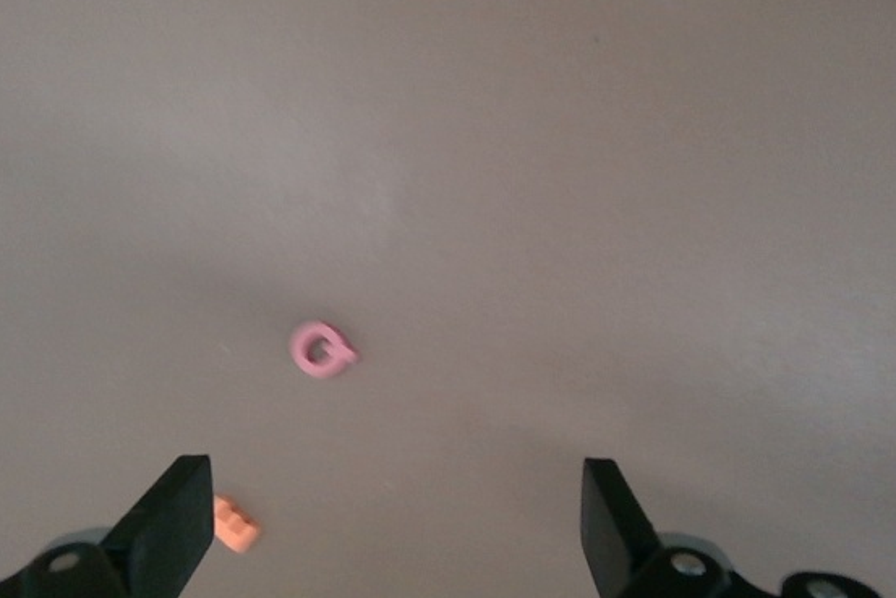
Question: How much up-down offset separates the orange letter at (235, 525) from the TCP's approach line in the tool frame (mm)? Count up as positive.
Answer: -130

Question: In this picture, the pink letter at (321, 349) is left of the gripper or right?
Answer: left

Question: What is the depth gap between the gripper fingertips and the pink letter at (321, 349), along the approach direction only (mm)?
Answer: 234

